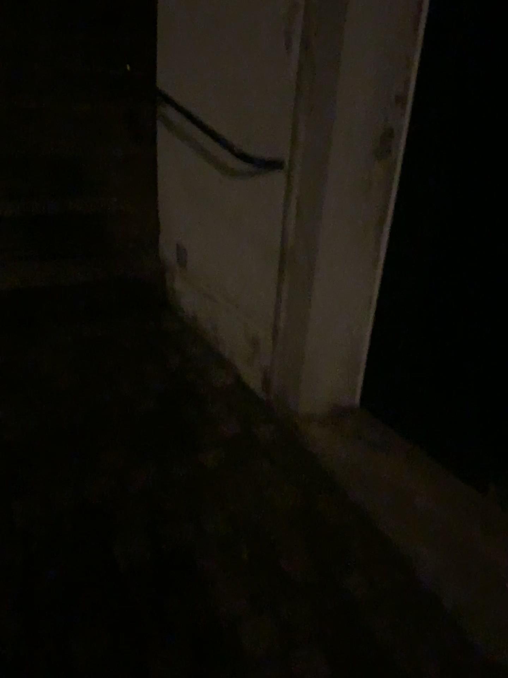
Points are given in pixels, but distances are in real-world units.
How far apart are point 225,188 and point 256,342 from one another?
1.72 feet

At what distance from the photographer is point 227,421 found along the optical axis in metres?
1.84

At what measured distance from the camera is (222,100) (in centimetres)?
183

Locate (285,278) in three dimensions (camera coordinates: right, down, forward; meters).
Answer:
(0.10, -0.16, 1.67)

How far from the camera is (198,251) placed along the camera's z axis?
84.1 inches

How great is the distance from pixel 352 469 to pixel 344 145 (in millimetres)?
858

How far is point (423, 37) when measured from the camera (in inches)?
53.8

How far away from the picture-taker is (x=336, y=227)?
148 cm

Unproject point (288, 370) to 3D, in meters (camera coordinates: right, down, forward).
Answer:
(0.11, 0.12, 1.72)

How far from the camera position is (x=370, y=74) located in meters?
1.35

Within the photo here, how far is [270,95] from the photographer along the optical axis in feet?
5.23

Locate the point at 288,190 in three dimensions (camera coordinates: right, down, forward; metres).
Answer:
(0.10, -0.39, 1.58)

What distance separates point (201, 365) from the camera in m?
2.09

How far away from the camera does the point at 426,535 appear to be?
1.36 metres
